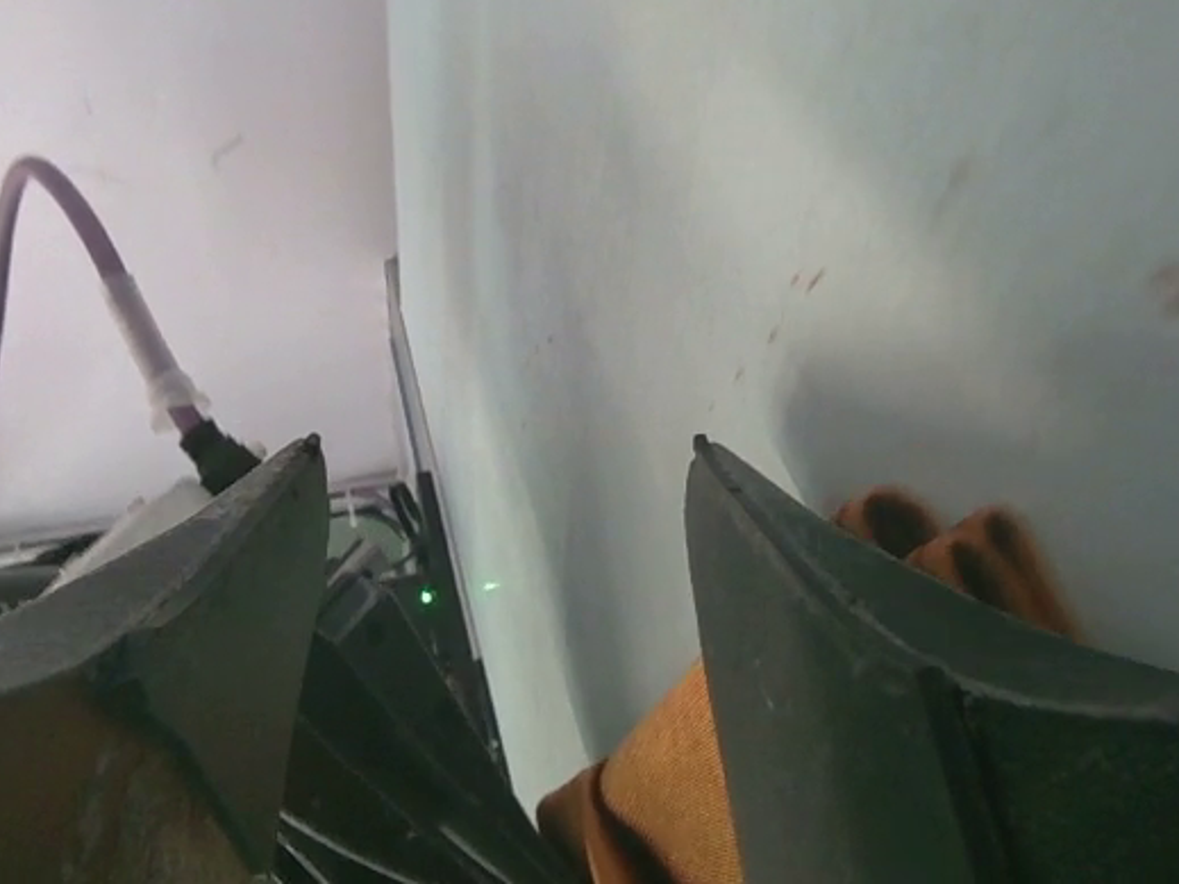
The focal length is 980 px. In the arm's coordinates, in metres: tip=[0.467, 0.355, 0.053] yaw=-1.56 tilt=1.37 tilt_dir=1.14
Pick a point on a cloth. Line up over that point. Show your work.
Cloth: at (632, 821)
Where the gripper would land: (741, 421)
Gap right in the image: about -0.006 m
Gap up in the image: about -0.100 m
Image right, in the arm's axes = (cos(yaw), sin(yaw)) = (cos(-1.56), sin(-1.56)) = (0.011, -1.000)
Image up, in the arm's axes = (-sin(yaw), cos(yaw)) = (1.000, 0.011)
Move = gap right * image right + gap up * image up = -0.006 * (0.011, -1.000) + (-0.100) * (1.000, 0.011) = (-0.100, 0.005) m
Target = tip + move = (0.467, 0.355) + (-0.100, 0.005) = (0.367, 0.360) m
Distance to move = sqrt((-0.100)^2 + 0.005^2) = 0.100 m
Already lined up (within 0.02 m)? 0.100 >= 0.02, so no
